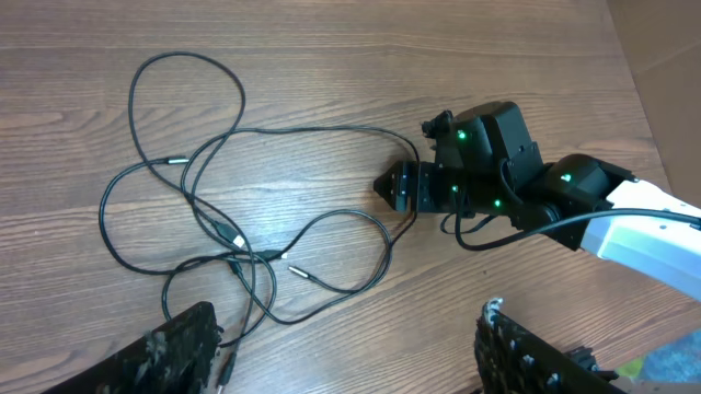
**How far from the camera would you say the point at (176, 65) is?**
Roughly 497 mm

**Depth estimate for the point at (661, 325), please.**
Roughly 717 mm

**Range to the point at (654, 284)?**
Roughly 735 mm

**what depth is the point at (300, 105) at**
Roughly 547 mm

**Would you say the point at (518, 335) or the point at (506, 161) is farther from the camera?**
The point at (506, 161)

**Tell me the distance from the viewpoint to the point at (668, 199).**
Roughly 296 mm

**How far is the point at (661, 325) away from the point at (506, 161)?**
Roughly 661 mm

